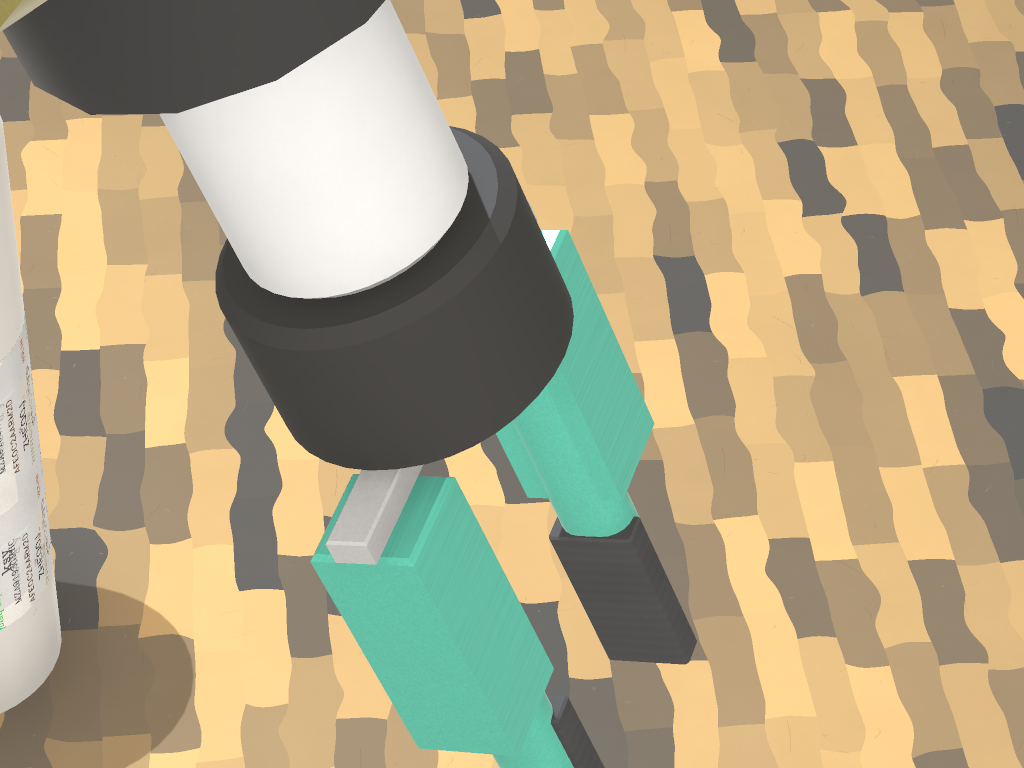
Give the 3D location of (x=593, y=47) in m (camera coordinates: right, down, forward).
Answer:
(0.040, -0.164, 1.500)

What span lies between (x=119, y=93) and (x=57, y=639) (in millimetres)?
700

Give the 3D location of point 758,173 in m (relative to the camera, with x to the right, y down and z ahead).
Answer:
(0.114, -0.097, 1.417)

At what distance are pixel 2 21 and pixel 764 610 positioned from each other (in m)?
0.78

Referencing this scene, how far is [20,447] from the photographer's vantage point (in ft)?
3.56

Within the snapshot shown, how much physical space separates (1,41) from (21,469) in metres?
0.46

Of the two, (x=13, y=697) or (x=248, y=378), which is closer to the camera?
(x=13, y=697)

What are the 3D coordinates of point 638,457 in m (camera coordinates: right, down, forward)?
(0.026, 0.015, 0.624)

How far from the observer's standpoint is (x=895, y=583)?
1.20 meters

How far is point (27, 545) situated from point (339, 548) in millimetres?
584

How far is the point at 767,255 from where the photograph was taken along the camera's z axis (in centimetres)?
136.8

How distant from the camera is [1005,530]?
122.5 centimetres

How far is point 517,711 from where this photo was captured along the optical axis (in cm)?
57.9

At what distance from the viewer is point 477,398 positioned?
0.54 meters

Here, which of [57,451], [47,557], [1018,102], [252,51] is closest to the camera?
[252,51]

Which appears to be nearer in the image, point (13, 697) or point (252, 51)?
point (252, 51)

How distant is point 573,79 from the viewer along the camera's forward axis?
4.848ft

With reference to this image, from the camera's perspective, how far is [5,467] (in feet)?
3.54

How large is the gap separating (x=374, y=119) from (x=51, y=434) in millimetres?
777

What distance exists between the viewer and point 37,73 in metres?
0.49

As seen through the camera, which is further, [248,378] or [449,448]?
[248,378]

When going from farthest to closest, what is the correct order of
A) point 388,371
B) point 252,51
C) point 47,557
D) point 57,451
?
point 57,451, point 47,557, point 388,371, point 252,51

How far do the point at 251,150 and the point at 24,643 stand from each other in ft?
2.14
